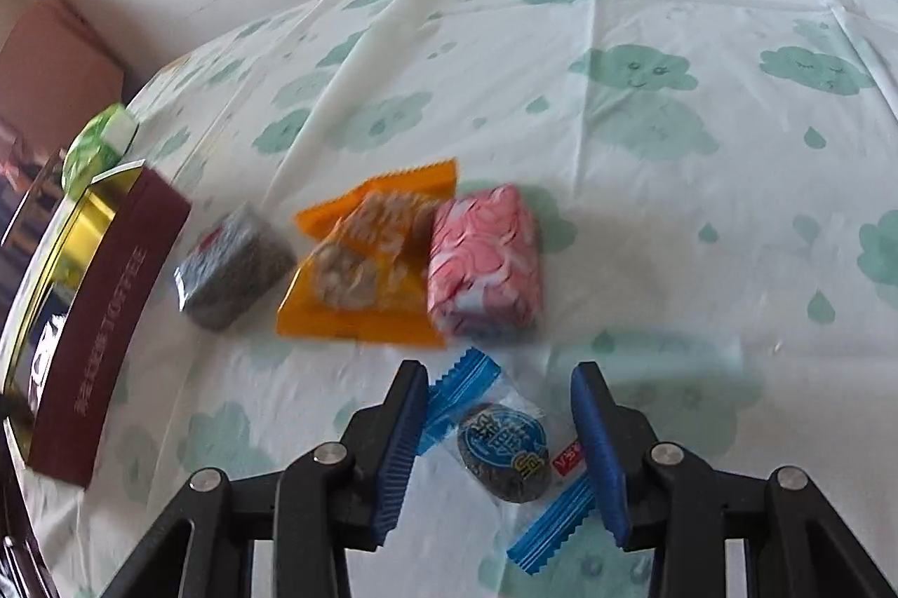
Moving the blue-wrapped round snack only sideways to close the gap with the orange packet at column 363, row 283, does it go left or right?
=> left
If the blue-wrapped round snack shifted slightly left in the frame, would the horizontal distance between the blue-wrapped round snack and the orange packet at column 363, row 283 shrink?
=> yes
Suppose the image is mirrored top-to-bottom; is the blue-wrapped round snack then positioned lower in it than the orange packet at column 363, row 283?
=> no
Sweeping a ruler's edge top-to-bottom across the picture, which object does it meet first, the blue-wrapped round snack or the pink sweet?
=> the pink sweet
